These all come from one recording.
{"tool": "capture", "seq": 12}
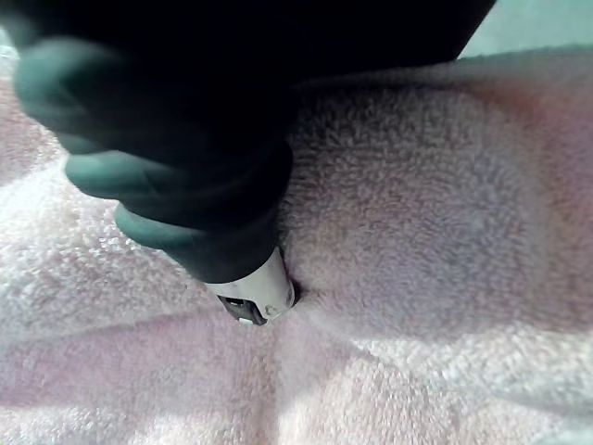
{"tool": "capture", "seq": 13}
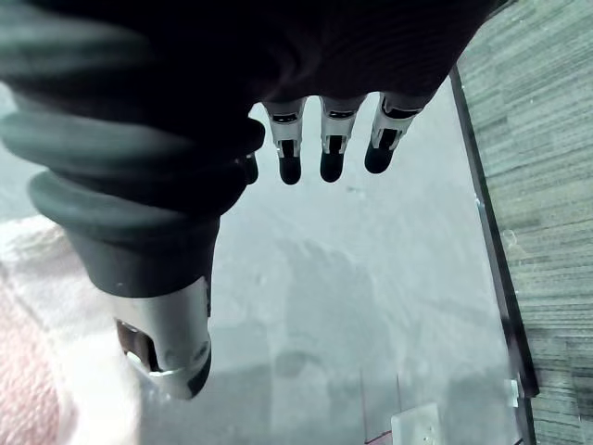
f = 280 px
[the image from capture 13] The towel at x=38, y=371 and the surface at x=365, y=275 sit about 25.1 cm from each other.
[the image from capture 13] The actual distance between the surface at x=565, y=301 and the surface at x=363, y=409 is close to 48.8 cm.
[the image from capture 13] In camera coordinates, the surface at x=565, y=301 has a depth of 48.5 cm.
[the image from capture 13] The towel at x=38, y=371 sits 12.0 cm from the camera.
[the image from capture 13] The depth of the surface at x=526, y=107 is 57.7 cm.
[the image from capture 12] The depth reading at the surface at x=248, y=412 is 11.7 cm.
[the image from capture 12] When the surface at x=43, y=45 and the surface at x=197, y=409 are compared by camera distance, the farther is the surface at x=197, y=409.
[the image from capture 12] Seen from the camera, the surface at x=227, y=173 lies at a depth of 7.1 cm.
